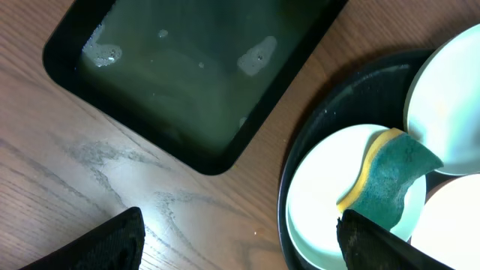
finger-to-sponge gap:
234 mm.
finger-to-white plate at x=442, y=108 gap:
328 mm.
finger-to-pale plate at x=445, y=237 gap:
388 mm.
